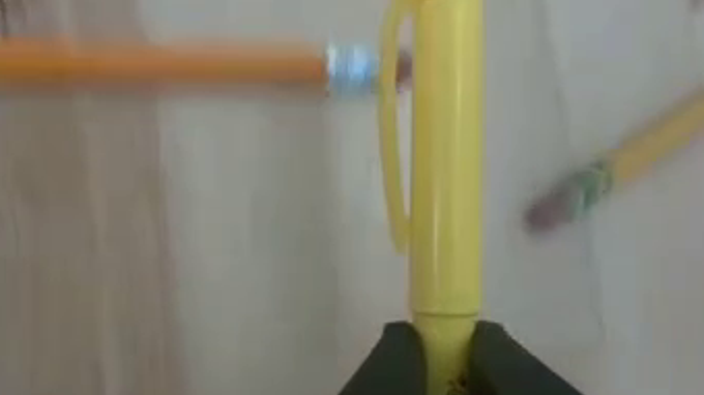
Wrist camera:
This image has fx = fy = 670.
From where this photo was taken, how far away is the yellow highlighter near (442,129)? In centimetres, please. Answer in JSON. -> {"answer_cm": 9.8}
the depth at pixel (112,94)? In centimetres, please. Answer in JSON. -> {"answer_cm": 13.9}
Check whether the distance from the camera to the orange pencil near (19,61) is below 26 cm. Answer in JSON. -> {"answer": true}
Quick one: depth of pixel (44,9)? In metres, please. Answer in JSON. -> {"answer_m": 0.139}
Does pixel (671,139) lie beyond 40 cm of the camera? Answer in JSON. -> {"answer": false}
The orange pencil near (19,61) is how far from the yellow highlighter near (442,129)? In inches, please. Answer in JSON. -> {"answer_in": 3.5}
